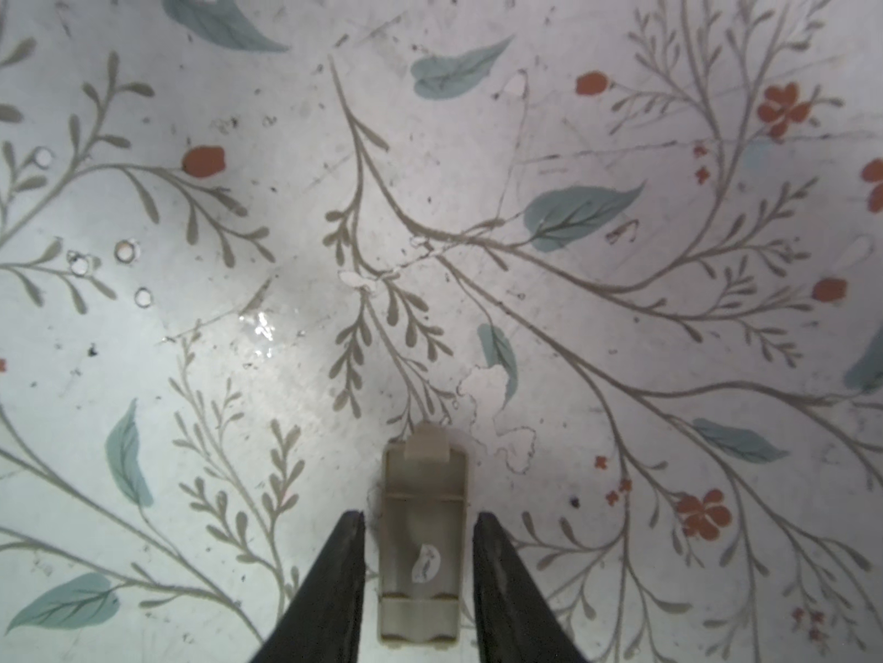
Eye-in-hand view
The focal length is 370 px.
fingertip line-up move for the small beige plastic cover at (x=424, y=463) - right: 0.1 inches, up: 0.4 inches
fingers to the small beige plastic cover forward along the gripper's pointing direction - 0.5 inches
